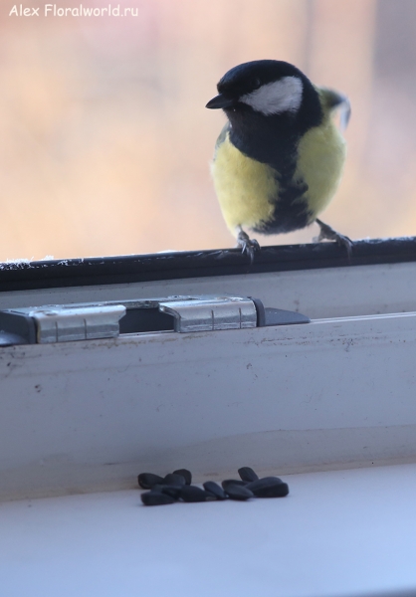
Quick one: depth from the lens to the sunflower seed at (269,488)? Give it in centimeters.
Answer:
33 cm.
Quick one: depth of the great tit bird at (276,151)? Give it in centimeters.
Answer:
42 cm.
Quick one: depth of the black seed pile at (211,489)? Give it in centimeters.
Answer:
33 cm.
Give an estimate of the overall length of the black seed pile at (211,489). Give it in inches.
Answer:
It comes to about 2 in.
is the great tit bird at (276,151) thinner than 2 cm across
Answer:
No
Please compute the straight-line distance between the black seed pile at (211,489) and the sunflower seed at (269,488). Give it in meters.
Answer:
Straight line: 0.02 m.
